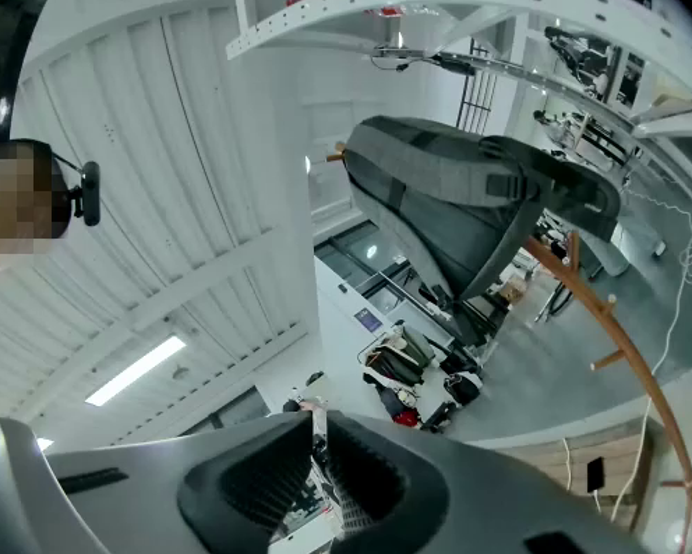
What's the 3D distance the point at x=130, y=316 to the point at x=129, y=274? No need to be exact.
0.4 m

What's the 3D distance the point at x=395, y=278 to the point at x=417, y=304? No need to be exact.
0.8 m

What's the 3D distance the point at x=218, y=261 to the point at x=130, y=307? No need to be exact.
0.9 m

Is it the case that the point at x=395, y=278 lies farther from the camera than the point at x=130, y=316? (yes/no)
Yes

What's the depth of the point at x=378, y=316 in this frame? No need to be exact.
3.7 m

distance camera the point at x=218, y=261
No need to be exact.
1.7 m

The point at x=129, y=274 closer than the point at x=417, y=304? (yes/no)
Yes

